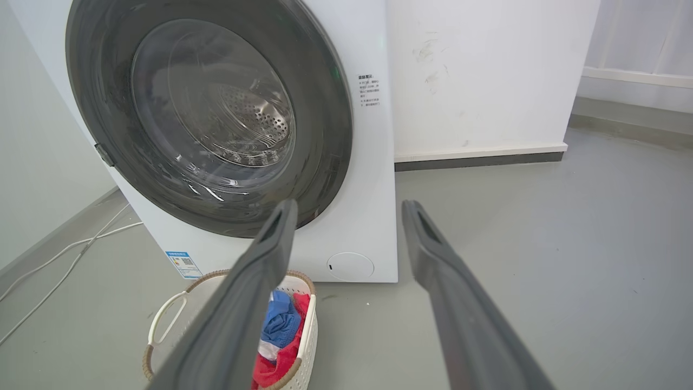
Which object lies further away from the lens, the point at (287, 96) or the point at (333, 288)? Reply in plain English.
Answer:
Looks like the point at (333, 288).
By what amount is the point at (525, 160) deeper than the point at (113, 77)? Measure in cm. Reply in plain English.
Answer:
About 62.3 cm.
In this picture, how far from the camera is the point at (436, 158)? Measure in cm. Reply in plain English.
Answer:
Depth: 109.8 cm.
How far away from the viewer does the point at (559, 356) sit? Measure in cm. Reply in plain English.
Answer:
That's 50.3 cm.
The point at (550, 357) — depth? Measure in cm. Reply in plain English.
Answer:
It's 50.4 cm away.
